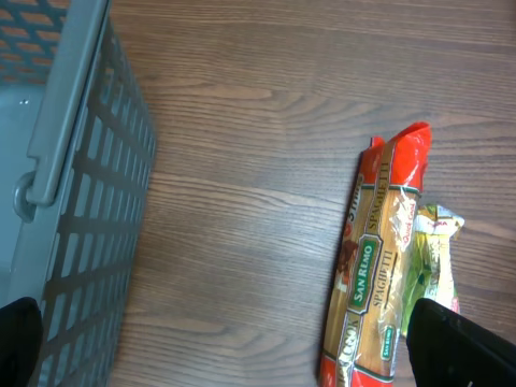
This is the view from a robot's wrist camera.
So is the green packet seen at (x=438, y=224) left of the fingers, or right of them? Right
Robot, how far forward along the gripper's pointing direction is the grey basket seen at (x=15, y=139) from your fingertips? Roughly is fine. 14 in
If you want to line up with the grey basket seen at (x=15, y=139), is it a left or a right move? Left
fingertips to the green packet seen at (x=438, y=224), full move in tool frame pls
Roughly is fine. 9 in right, 4 in down and 9 in forward
